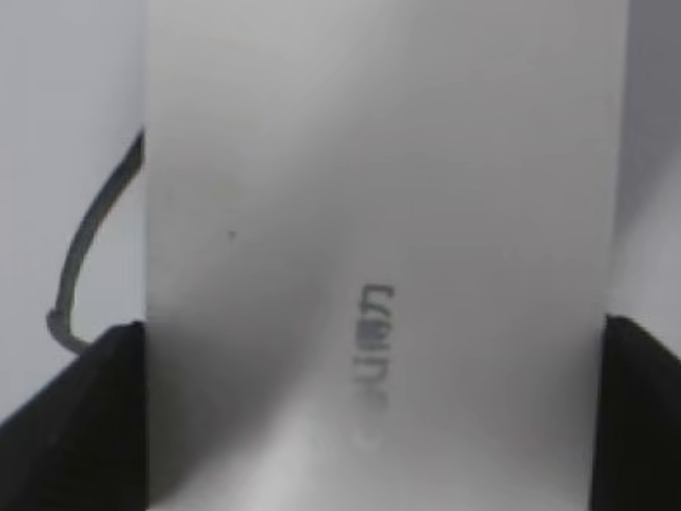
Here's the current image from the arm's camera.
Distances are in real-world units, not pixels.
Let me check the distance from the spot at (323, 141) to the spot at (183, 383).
about 0.037 metres
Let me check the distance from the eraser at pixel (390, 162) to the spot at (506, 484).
about 0.047 metres
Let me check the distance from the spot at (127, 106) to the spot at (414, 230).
about 0.077 metres
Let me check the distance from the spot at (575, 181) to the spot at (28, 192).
about 0.110 metres
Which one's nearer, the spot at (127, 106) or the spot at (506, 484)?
the spot at (506, 484)
